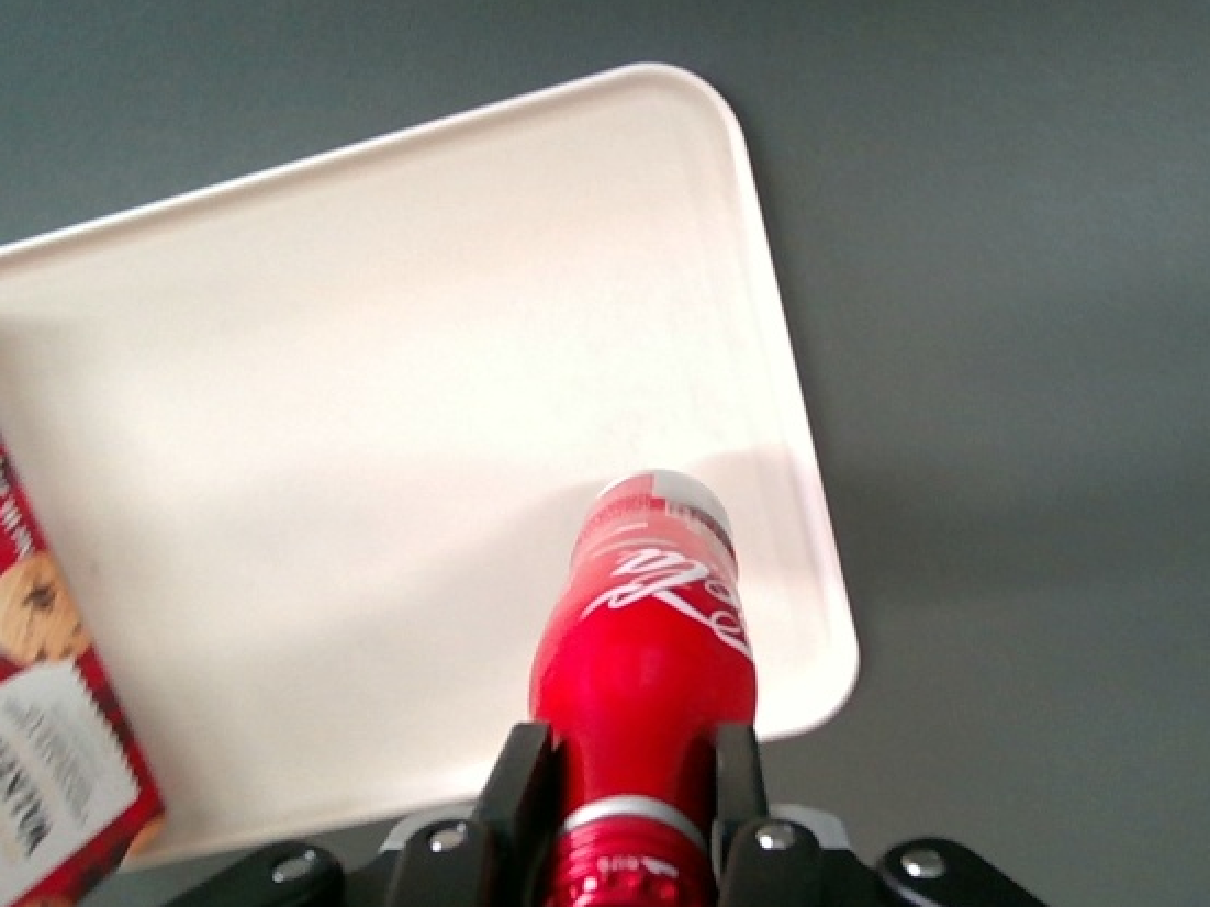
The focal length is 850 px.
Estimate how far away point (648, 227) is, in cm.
30.1
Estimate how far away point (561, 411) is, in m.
0.32
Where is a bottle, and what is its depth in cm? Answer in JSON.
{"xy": [644, 664], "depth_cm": 14.5}
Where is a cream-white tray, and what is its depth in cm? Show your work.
Location: (317, 402)
Edge pixels: (72, 582), (796, 375)
Apparent size = sqrt((796 - 72)^2 + (582 - 375)^2) = 753 px
Actual size: about 29.9 cm
Distance from the camera = focal length * actual size / apparent size = 850 * 29.9 / 753 = 33.8 cm
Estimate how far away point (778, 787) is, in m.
0.35
